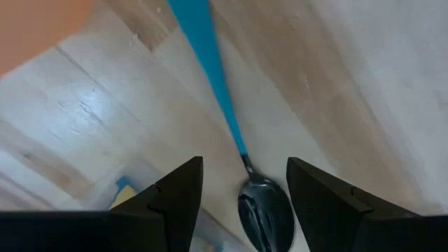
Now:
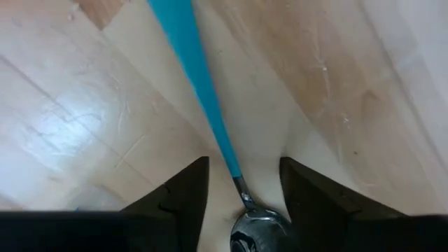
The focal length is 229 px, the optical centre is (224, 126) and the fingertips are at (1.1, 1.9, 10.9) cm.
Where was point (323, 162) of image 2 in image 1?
[307, 146]
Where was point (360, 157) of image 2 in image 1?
[332, 141]
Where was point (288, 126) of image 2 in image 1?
[282, 119]
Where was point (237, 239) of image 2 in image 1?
[243, 198]
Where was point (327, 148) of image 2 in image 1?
[309, 135]
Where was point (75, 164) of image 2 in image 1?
[124, 143]
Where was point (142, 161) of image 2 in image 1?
[173, 142]
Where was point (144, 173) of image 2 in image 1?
[174, 151]
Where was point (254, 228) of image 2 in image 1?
[255, 192]
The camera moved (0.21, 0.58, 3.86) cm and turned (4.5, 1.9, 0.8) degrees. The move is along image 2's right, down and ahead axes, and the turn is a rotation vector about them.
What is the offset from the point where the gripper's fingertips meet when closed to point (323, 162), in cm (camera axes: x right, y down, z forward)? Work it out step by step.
Same point in image 1: (307, 146)
Lens distortion: small
Corrected for the turn = (307, 146) rotated by (-4.5, -1.9, -0.8) degrees = (300, 163)
Parallax in x = 300 − 323 = -23 px
Pixels from centre = 300 − 224 = 76 px
Depth = (focal length × move right − pixels from centre × move ahead) ÷ parallax = (229 × 0.21 − 76 × 3.86) ÷ (-23) = (48.09 − 293.36) ÷ (-23) = -245.27 ÷ (-23) = 10.7 cm
Right of the camera = (x − centre x) × depth ÷ focal length = (323 − 224) × 10.7 ÷ 229 = 4.6 cm
Down from the camera = (y − centre y) × depth ÷ focal length = (162 − 126) × 10.7 ÷ 229 = 1.7 cm
From the fingertips = (right, down, depth) − fingertips = (4.6, 1.7, 10.7) − (1.1, 1.9, 10.9) = (3.5, -0.2, -0.2) cm
Between the fingers? maybe
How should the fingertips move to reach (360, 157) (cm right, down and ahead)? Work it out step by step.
Same point in image 1: (332, 141)
Lens distortion: small
Corrected for the turn = (332, 141) rotated by (-4.5, -1.9, -0.8) degrees = (324, 157)
Parallax in x = 324 − 360 = -36 px
Pixels from centre = 324 − 224 = 100 px
Depth = (focal length × move right − pixels from centre × move ahead) ÷ parallax = (229 × 0.21 − 100 × 3.86) ÷ (-36) = (48.09 − 386) ÷ (-36) = -337.91 ÷ (-36) = 9.4 cm
Right of the camera = (x − centre x) × depth ÷ focal length = (360 − 224) × 9.4 ÷ 229 = 5.6 cm
Down from the camera = (y − centre y) × depth ÷ focal length = (157 − 126) × 9.4 ÷ 229 = 1.3 cm
From the fingertips = (right, down, depth) − fingertips = (5.6, 1.3, 9.4) − (1.1, 1.9, 10.9) = (4.5, -0.6, -1.5) cm
Between the fingers? maybe
